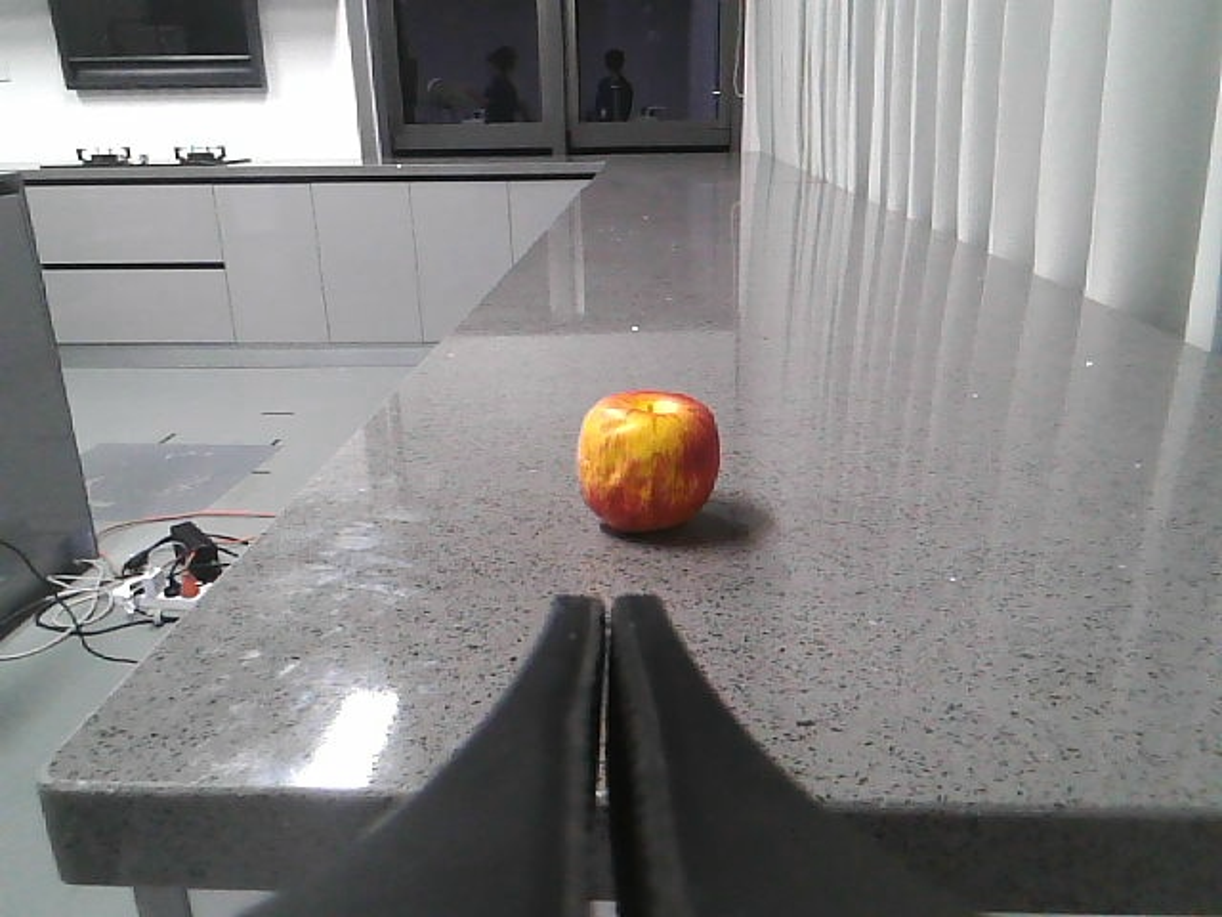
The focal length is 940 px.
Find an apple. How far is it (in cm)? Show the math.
Location: (650, 461)
Opposite edges: (577, 461), (720, 461)
Size in pixels = 720 − 577 = 143 px
True size ≈ 6.9 cm
Distance = focal length × true size ÷ size in pixels = 940 × 6.9 ÷ 143 = 45.4 cm
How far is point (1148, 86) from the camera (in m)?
0.877
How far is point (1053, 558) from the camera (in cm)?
43.4
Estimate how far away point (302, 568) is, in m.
0.443
